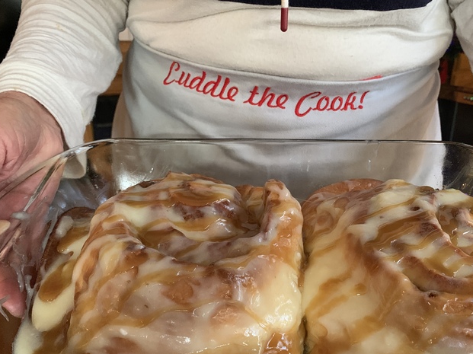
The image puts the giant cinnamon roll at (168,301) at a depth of five hundred millimetres.
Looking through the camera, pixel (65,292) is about five hundred forty-eight millimetres away.
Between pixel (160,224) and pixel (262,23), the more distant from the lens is pixel (262,23).
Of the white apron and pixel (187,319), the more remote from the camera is the white apron.
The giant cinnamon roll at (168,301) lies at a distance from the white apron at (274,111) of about two hundred eighty millimetres.
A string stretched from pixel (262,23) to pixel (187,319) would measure three hundred three millimetres.
